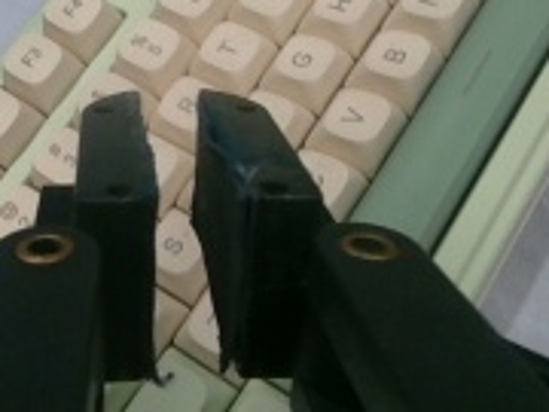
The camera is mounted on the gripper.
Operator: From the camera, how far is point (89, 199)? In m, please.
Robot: That's 0.079 m.
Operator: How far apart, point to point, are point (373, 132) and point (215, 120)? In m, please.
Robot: Just about 0.063 m.
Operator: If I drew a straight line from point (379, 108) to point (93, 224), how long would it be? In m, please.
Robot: Looks like 0.095 m.
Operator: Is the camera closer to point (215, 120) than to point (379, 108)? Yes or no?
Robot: yes
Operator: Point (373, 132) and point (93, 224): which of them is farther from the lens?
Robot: Point (373, 132) is the farther one.
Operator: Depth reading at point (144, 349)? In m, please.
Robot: The depth is 0.087 m.
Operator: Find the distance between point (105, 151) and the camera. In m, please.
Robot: The camera is 0.092 m from point (105, 151).
